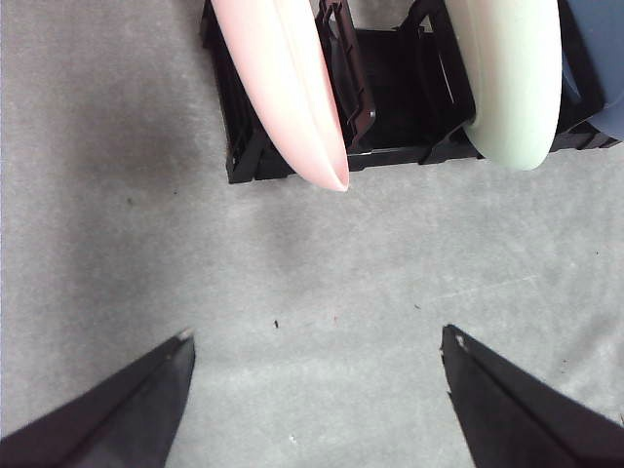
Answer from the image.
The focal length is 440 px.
How much should the hand move in the plane normal to the approach direction to point right at the pink plate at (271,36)?
Options: 1 inch to the left, 3 inches up | 1 inch to the left, 3 inches down
Answer: 1 inch to the left, 3 inches up
How far is the dish rack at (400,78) from my fingertips?
Options: 6 inches | 12 inches | 8 inches
Answer: 12 inches
What's the approach distance from the fingertips to the pink plate?
Options: 8 inches | 3 inches | 5 inches
Answer: 3 inches
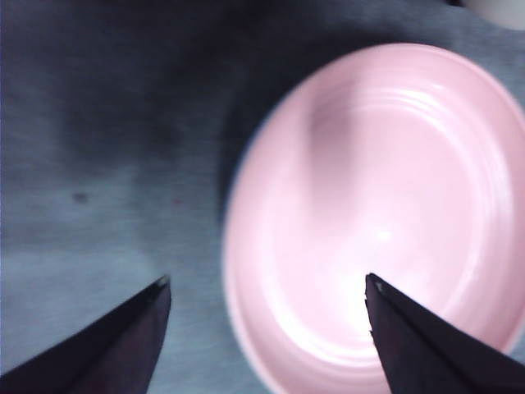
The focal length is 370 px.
How much should the hand move in the plane normal to the approach direction to point right at the pink plate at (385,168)?
Options: 3 inches to the right, 0 inches up | 3 inches to the left, 0 inches up
Answer: 3 inches to the right, 0 inches up
What's the approach distance from the fingertips to the pink plate?
Options: 2 inches | 4 inches | 1 inch
Answer: 4 inches
